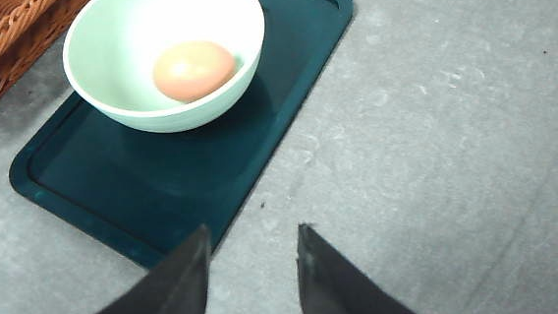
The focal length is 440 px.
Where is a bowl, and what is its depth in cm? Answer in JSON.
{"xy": [161, 7], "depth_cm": 33.8}
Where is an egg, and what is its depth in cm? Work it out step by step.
Pixel: (192, 68)
Endpoints: (157, 86), (227, 51)
Apparent size = √((227 − 157)² + (86 − 51)²) = 78 px
Actual size ≈ 5.5 cm
Distance = focal length × actual size / apparent size = 440 × 5.5 / 78 = 31.0 cm
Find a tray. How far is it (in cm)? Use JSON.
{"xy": [138, 189], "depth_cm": 30.3}
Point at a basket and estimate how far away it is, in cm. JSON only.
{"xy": [37, 11], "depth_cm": 32.7}
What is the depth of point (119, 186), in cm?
30.6
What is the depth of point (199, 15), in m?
0.337
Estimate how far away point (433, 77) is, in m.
0.329
